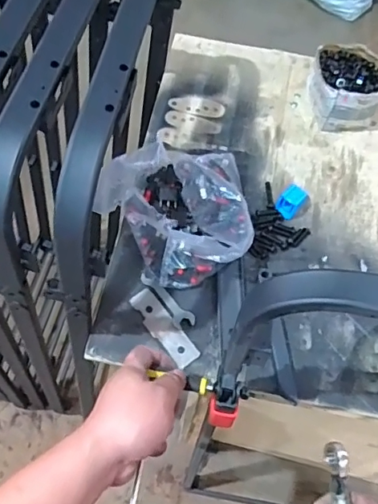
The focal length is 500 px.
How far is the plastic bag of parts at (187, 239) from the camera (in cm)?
69.8
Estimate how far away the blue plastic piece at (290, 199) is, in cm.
74.9
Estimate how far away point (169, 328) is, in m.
0.660
